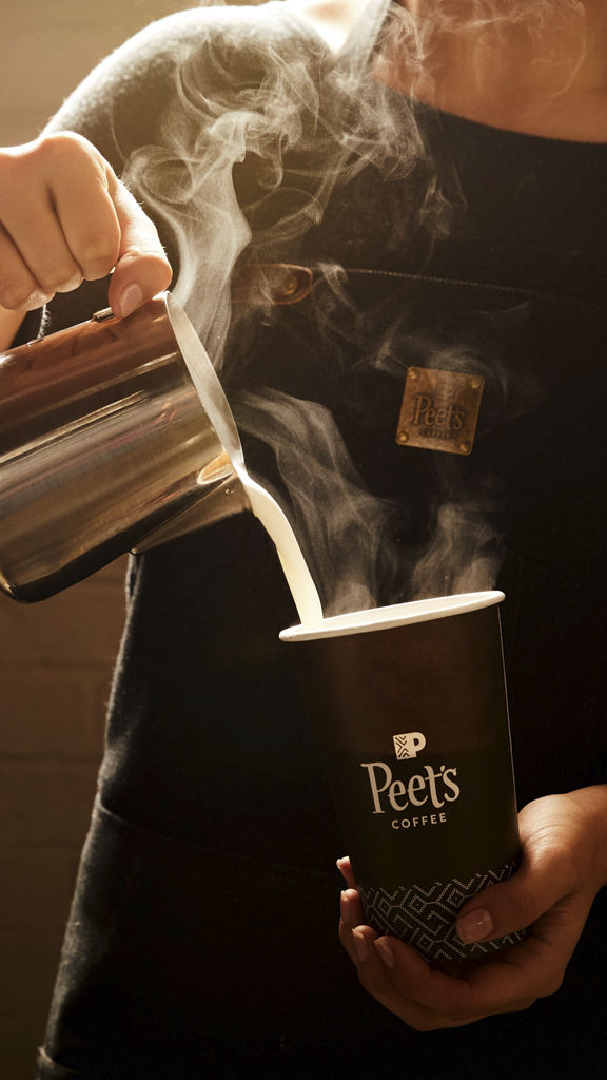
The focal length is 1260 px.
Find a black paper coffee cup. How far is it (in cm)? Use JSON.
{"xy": [417, 757], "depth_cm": 48.3}
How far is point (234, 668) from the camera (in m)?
0.684
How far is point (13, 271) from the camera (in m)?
0.515
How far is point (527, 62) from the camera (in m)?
0.668
